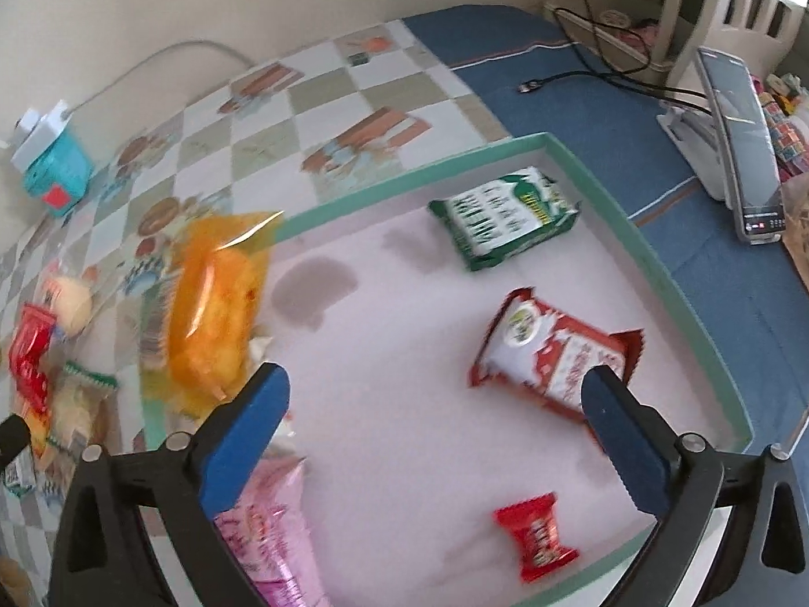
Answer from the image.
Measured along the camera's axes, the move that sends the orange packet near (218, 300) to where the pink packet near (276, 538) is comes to 3.3 cm to the right, 9.9 cm down and 3.8 cm back.
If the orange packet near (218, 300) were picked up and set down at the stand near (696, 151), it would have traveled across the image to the right.
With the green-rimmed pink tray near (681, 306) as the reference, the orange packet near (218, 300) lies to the left in the picture.
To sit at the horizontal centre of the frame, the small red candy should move left.
